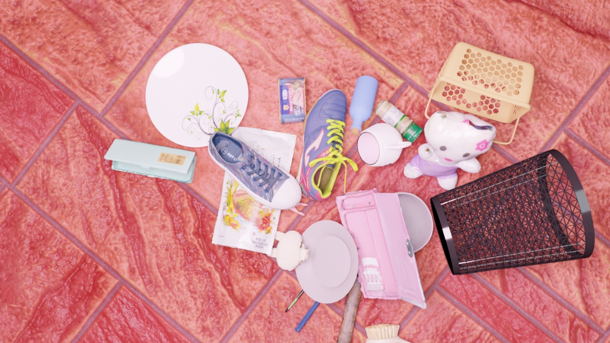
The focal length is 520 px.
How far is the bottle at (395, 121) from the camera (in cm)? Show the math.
Endpoints: (377, 104), (417, 137)
Actual size ≈ 11.1 cm
Size in pixels = √((417 − 377)² + (137 − 104)²) = 52 px
Distance = focal length × actual size / size in pixels = 520 × 11.1 / 52 = 111.0 cm
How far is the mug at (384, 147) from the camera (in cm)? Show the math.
Endpoints: (395, 128), (364, 162)
Actual size ≈ 9.5 cm
Size in pixels = √((395 − 364)² + (162 − 128)²) = 46 px
Distance = focal length × actual size / size in pixels = 520 × 9.5 / 46 = 107.4 cm
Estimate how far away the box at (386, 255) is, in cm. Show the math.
Endpoints: (364, 190), (395, 299)
Actual size ≈ 22.4 cm
Size in pixels = √((395 − 364)² + (299 − 190)²) = 113 px
Distance = focal length × actual size / size in pixels = 520 × 22.4 / 113 = 103.1 cm
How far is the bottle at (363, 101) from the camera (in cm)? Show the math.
Endpoints: (369, 75), (354, 134)
Actual size ≈ 12.8 cm
Size in pixels = √((369 − 354)² + (134 − 75)²) = 61 px
Distance = focal length × actual size / size in pixels = 520 × 12.8 / 61 = 109.1 cm
